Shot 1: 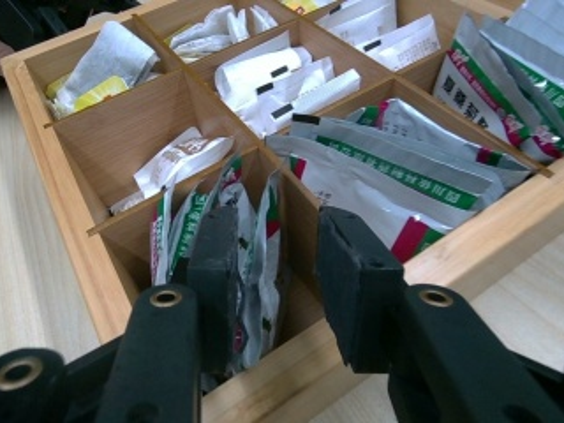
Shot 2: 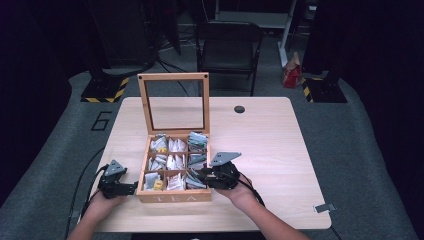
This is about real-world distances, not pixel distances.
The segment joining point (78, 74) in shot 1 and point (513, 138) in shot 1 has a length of 21.1 centimetres.
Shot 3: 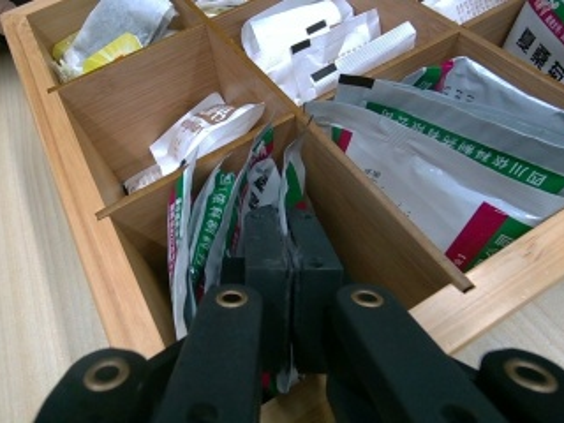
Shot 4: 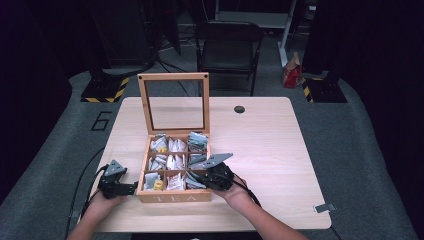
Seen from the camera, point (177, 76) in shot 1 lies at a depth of 18.4 centimetres.
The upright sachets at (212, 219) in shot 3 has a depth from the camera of 10.5 centimetres.
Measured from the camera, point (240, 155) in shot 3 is 12.1 centimetres away.
